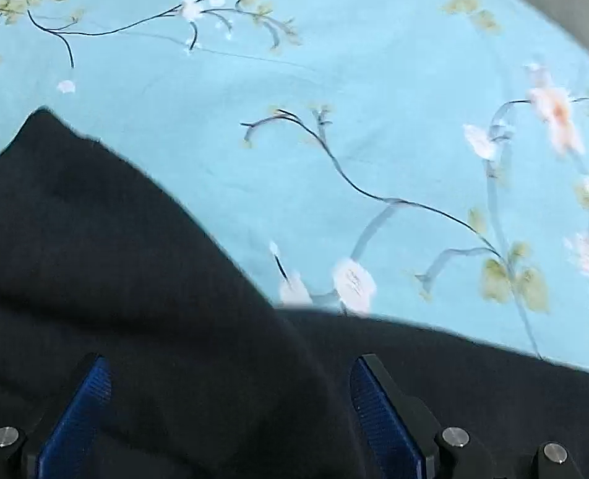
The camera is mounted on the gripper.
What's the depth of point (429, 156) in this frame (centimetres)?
26.6
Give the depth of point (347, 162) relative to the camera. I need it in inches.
9.5
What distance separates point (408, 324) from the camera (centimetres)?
21.1
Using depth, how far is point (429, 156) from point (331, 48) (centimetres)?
10.8
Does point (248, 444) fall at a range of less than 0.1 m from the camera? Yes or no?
No
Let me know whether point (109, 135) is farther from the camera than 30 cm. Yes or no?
No
